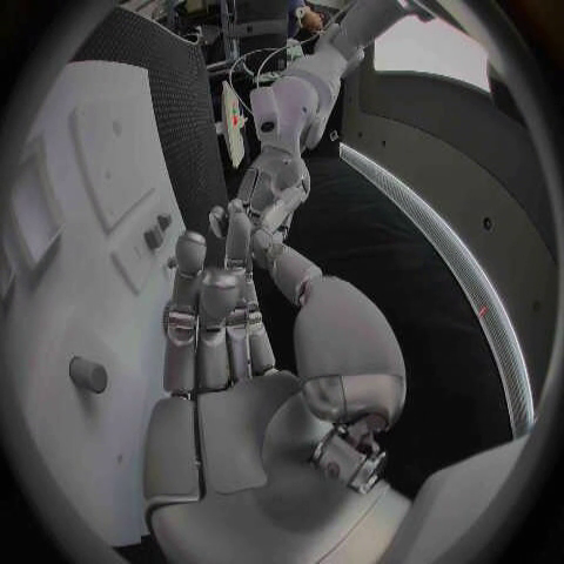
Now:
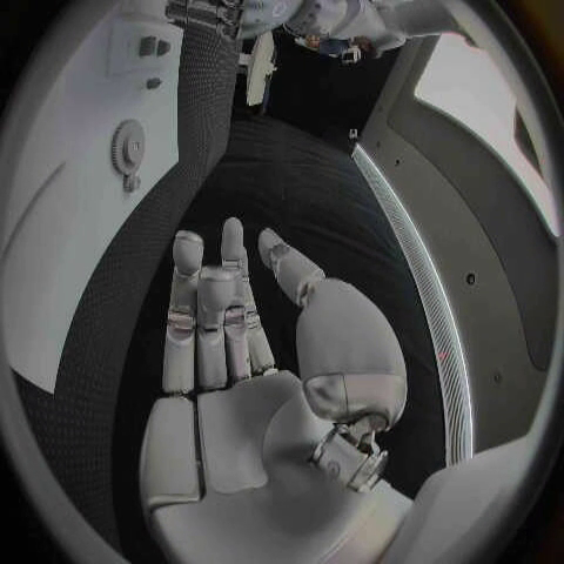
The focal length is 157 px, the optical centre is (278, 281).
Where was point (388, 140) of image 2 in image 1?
[367, 126]
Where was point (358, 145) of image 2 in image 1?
[343, 144]
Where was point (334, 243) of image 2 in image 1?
[352, 260]
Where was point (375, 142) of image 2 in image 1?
[357, 134]
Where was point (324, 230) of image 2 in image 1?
[340, 251]
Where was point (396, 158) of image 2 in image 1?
[381, 139]
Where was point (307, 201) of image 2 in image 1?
[316, 230]
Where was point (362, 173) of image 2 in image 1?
[355, 168]
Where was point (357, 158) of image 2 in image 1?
[346, 157]
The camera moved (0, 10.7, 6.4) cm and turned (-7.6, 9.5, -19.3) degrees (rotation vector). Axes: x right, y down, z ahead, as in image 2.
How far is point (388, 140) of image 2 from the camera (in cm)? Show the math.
In image 1: (367, 126)
Lens distortion: too large to triangulate
Depth ~ 163.0 cm
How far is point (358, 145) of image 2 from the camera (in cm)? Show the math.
In image 1: (343, 144)
Lens distortion: too large to triangulate
Depth ~ 236.8 cm
